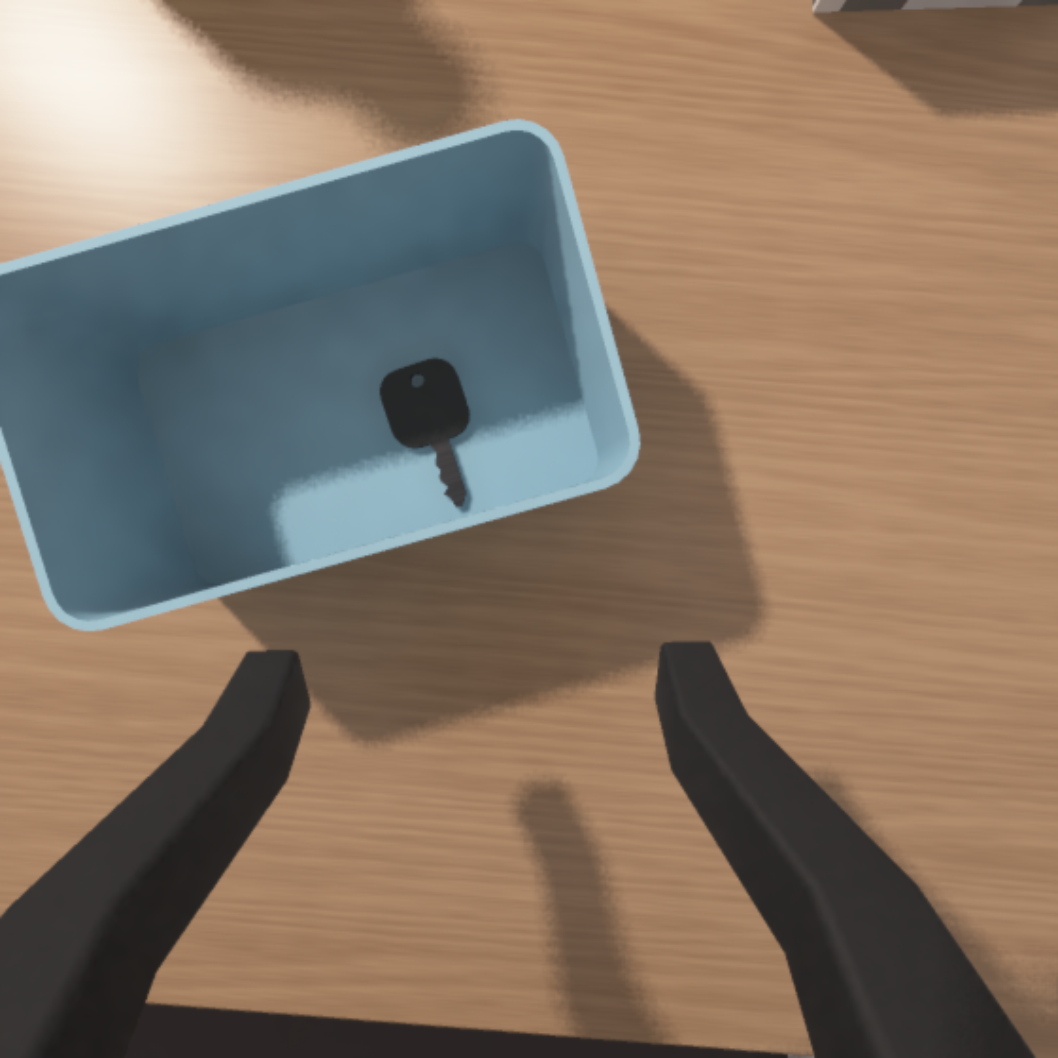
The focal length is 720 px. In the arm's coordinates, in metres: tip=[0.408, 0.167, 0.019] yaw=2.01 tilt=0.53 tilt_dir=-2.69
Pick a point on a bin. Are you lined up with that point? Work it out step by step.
Bin: at (276, 361)
Going straight down, the gripper lands at: (496, 614)
Offset right in the image ≈ -0.061 m
Offset up in the image ≈ 0.074 m
Image right, in the arm's axes = (cos(yaw), sin(yaw)) = (cos(2.01), sin(2.01)) = (-0.425, 0.905)
Image up, in the arm's axes = (-sin(yaw), cos(yaw)) = (-0.905, -0.425)
Move = offset right · image right + offset up · image up = -0.061 · (-0.425, 0.905) + 0.074 · (-0.905, -0.425) = (-0.041, -0.087) m
Goal = tip + move = (0.408, 0.167) + (-0.041, -0.087) = (0.367, 0.080) m
Length of the move = √((-0.041)² + (-0.087)²) = 0.096 m
Lined up (within 0.02 m)? 0.096 ≥ 0.02, so no
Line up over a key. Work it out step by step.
Key: at (429, 414)
Going straight down, the gripper lands at: (496, 614)
Offset right in the image ≈ -0.017 m
Offset up in the image ≈ 0.058 m
Image right, in the arm's axes = (cos(yaw), sin(yaw)) = (cos(2.01), sin(2.01)) = (-0.425, 0.905)
Image up, in the arm's axes = (-sin(yaw), cos(yaw)) = (-0.905, -0.425)
Move = offset right · image right + offset up · image up = -0.017 · (-0.425, 0.905) + 0.058 · (-0.905, -0.425) = (-0.045, -0.040) m
Goal = tip + move = (0.408, 0.167) + (-0.045, -0.040) = (0.363, 0.127) m
Length of the move = √((-0.045)² + (-0.040)²) = 0.060 m
Lined up before the move (within 0.02 m)? 0.060 ≥ 0.02, so no
